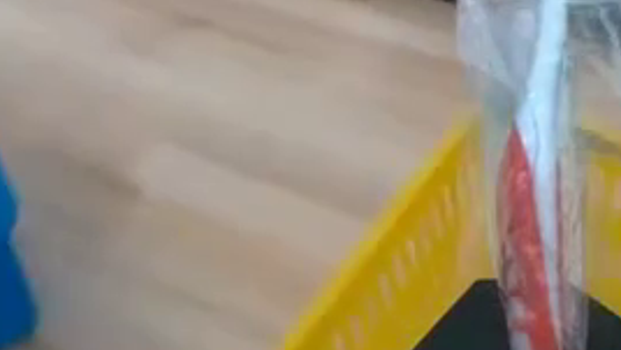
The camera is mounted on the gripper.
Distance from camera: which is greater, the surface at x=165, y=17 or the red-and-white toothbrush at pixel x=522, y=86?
surface at x=165, y=17
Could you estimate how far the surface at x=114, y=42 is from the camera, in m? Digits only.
0.363
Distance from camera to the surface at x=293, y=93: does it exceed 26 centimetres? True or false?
True
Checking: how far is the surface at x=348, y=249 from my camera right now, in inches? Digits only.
10.4
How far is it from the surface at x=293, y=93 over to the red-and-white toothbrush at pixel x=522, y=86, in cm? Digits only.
22.6
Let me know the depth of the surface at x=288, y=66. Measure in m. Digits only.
0.336
